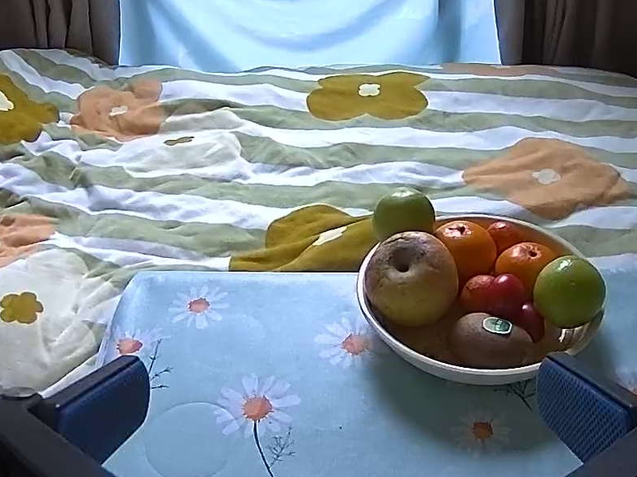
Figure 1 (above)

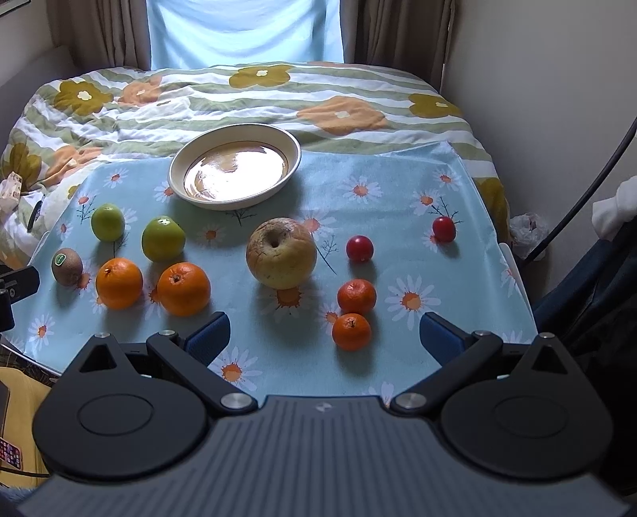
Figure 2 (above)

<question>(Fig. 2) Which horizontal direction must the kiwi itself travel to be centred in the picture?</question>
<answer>right</answer>
